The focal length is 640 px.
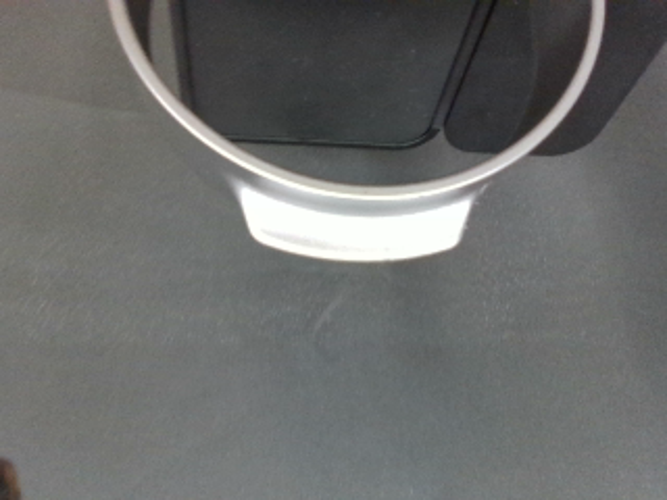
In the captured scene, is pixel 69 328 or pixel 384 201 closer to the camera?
pixel 384 201

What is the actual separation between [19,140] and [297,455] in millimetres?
266

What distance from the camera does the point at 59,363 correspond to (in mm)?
339

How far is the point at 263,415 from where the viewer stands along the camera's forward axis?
1.081 feet

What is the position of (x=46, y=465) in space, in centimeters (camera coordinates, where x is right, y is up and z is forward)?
(-14.4, -10.5, 31.1)

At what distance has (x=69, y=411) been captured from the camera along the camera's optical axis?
0.327 meters

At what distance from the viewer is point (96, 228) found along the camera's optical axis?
0.387 metres

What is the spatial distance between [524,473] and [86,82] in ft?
1.227

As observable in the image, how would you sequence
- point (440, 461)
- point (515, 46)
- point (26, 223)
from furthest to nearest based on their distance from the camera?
point (26, 223), point (440, 461), point (515, 46)

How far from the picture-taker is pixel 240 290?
36.7cm

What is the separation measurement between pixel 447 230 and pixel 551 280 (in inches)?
10.70

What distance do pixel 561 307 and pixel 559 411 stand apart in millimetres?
67

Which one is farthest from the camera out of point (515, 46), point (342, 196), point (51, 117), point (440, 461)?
point (51, 117)

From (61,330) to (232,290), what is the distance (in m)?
0.093

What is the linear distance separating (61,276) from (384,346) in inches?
7.43

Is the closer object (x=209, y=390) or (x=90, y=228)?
(x=209, y=390)

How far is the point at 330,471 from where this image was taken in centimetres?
31.8

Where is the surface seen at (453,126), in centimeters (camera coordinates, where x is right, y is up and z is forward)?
(5.2, 5.9, 30.5)

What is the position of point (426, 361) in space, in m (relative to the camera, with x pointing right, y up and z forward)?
(0.046, -0.064, 0.360)

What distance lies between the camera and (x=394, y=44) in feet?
0.859

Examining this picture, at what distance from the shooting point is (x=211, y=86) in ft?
0.922

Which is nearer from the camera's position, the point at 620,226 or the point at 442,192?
the point at 442,192

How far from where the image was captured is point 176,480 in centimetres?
31.2
